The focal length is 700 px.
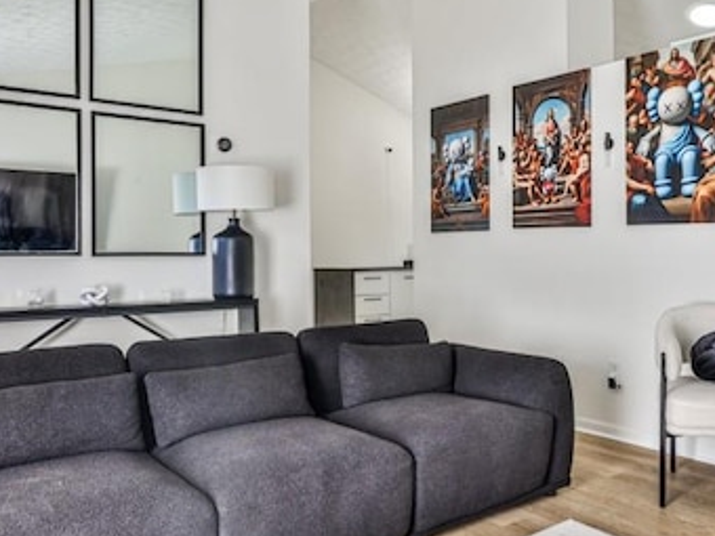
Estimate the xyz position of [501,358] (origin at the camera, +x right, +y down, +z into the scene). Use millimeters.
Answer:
(696, 434, 3278)

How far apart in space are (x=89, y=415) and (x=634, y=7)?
14.8ft

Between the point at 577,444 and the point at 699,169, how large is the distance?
172 cm

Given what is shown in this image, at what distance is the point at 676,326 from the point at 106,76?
12.2ft

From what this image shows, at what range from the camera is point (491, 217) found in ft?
15.8

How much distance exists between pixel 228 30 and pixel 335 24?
2256 millimetres

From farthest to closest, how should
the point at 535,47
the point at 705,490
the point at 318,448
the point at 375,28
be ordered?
the point at 375,28
the point at 535,47
the point at 705,490
the point at 318,448

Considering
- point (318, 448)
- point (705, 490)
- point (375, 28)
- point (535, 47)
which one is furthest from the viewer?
point (375, 28)

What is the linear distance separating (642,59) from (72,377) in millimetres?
3248

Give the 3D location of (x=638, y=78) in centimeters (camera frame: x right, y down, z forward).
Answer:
(159, -108, 378)

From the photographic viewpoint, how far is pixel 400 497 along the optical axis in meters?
2.57

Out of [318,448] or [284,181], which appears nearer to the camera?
[318,448]

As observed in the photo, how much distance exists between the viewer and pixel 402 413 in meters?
2.94

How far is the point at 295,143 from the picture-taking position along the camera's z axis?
17.1ft

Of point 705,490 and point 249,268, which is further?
point 249,268

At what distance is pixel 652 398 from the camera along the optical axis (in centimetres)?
378

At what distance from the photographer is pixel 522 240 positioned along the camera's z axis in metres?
4.59

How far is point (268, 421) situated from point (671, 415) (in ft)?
5.60

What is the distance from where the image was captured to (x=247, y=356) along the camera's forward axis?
3083 millimetres

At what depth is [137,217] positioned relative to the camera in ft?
15.4

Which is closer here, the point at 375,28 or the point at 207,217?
the point at 207,217

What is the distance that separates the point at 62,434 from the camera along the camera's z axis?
2.50m

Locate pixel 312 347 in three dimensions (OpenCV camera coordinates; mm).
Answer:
(-195, 367, 3255)
